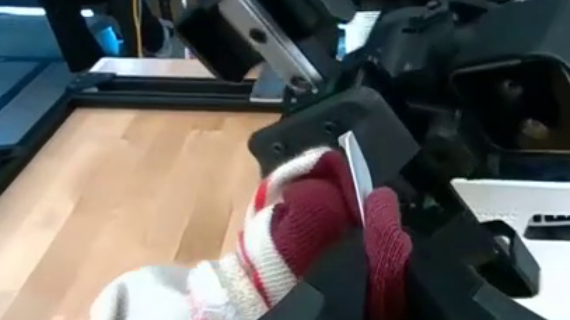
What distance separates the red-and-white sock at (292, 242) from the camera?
11.2cm
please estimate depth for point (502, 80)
14.8cm
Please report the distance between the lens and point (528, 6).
14.8cm
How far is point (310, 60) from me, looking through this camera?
15.6cm
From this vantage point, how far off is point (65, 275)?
47.6cm
